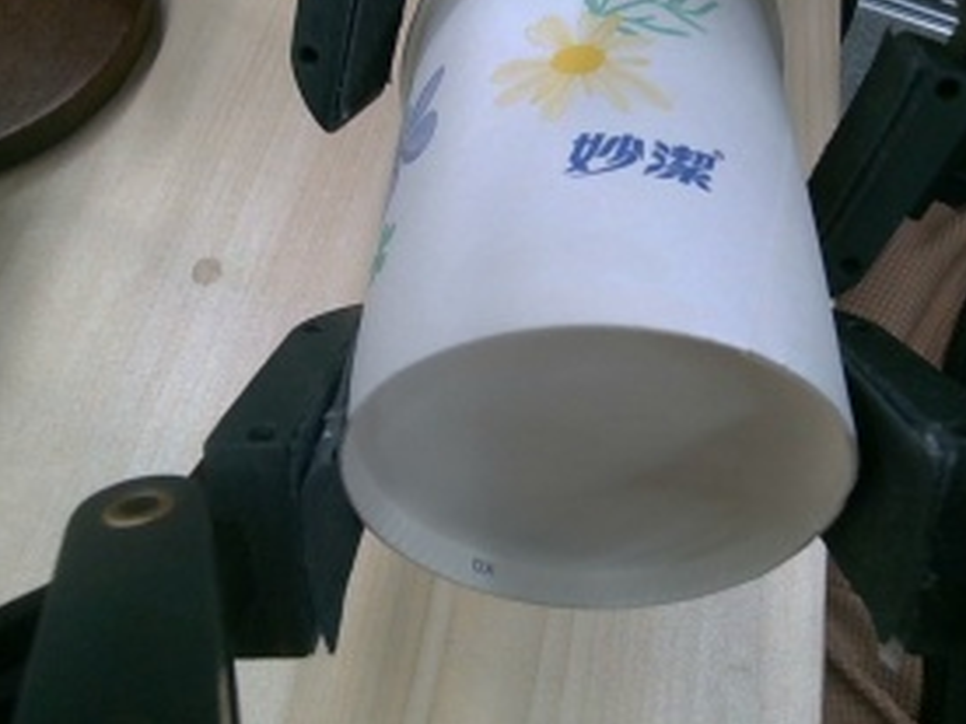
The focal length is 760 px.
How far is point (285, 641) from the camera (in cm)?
7.2
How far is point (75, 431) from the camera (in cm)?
14.7
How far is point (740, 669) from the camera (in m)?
0.16
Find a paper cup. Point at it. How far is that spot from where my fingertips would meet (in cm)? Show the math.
Where the fingertips would meet: pixel (577, 354), depth ≈ 11.2 cm
Paper cup: pixel (596, 452), depth ≈ 7.0 cm
Ahead = object depth − fingertip depth = 7.0 − 11.2 = -4.2 cm
Right of the fingertips ≈ -0.2 cm
Down from the fingertips ≈ 0.7 cm
Straight-line distance = √(ahead² + right² + down²) = √((-4.2)² + (-0.2)² + 0.7²) = 4.3 cm
